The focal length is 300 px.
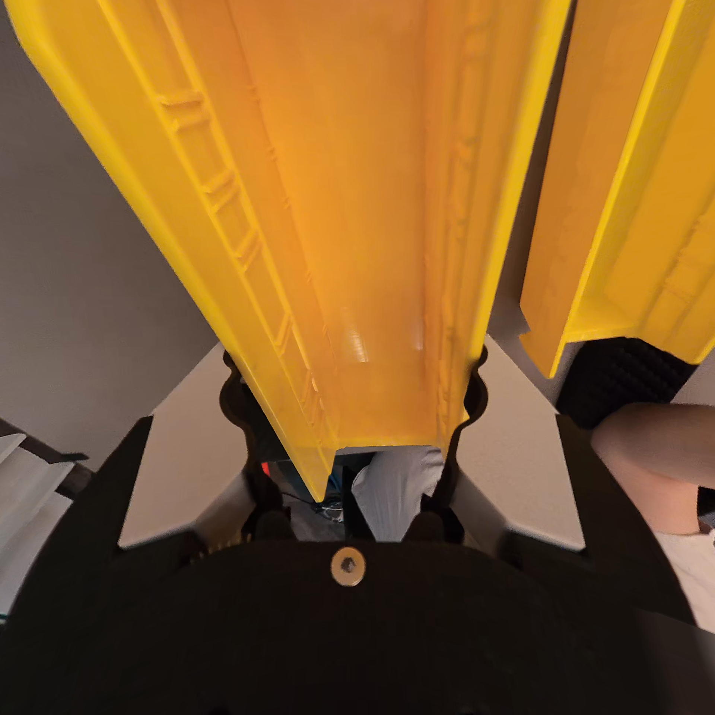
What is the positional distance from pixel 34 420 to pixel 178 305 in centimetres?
38.9

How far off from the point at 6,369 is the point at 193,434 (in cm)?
53.1

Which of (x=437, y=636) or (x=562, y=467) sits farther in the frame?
(x=562, y=467)

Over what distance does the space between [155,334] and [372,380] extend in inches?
10.46

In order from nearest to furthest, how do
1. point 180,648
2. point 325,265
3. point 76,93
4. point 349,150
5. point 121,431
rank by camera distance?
point 180,648 → point 76,93 → point 349,150 → point 325,265 → point 121,431

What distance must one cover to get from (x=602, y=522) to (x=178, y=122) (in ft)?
0.514

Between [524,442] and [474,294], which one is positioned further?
[474,294]

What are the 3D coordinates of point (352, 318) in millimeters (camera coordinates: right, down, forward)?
(-4, -32, 250)

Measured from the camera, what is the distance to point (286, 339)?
0.170 metres

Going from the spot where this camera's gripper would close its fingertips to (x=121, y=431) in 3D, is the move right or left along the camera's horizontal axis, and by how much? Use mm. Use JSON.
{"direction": "left", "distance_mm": 385}

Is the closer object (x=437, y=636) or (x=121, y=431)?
(x=437, y=636)

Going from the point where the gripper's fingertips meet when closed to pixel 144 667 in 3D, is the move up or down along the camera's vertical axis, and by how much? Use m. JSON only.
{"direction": "down", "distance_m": 0.056}

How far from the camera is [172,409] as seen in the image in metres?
0.088

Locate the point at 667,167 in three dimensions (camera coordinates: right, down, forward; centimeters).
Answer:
(22.2, -13.6, 21.5)

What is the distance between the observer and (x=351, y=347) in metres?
0.270

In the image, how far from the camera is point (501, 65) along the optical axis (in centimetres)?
7.6

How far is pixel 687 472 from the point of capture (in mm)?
321

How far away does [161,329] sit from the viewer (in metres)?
0.347

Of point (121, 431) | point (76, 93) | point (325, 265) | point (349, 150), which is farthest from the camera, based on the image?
point (121, 431)

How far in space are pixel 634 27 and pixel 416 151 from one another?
0.097 m

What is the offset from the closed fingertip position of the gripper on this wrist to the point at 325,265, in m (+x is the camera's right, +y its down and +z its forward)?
(-0.023, -0.053, 0.067)

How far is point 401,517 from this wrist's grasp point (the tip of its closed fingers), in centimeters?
58.0

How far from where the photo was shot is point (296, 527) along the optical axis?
8.737ft

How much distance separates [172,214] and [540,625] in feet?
0.421

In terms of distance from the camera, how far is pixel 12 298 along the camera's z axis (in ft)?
1.061

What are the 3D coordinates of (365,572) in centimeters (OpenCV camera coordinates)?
(0.1, 3.6, 5.0)

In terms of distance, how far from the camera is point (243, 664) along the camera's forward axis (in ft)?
0.133
